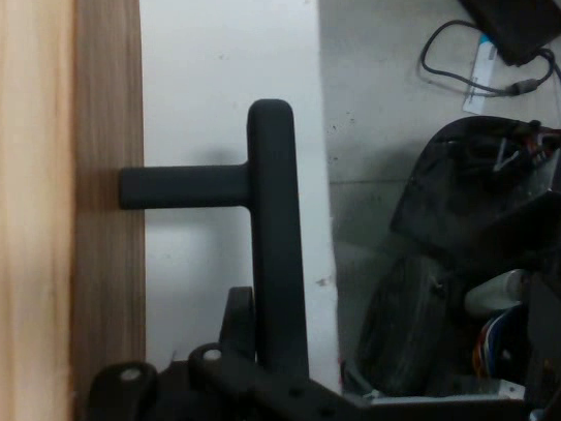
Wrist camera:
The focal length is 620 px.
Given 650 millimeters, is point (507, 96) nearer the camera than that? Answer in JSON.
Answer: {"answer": false}
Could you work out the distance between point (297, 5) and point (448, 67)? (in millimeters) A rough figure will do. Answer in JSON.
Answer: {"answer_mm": 840}
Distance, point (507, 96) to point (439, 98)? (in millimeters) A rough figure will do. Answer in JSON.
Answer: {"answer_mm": 131}
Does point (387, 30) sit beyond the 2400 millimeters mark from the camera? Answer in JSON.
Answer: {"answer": false}
